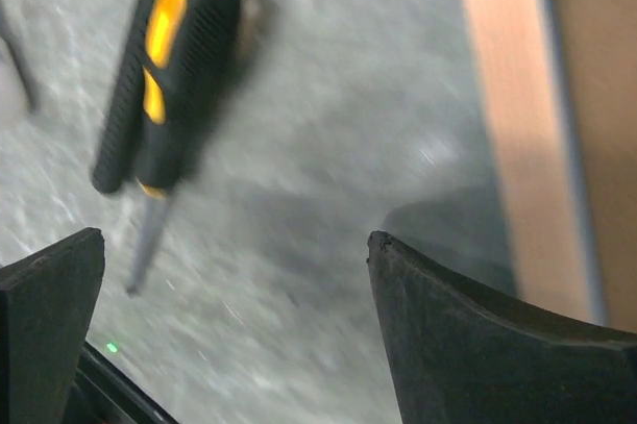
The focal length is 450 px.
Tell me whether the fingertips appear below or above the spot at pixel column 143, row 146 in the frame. below
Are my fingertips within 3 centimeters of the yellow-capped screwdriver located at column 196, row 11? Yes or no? no
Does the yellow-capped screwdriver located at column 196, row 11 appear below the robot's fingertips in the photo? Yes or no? no
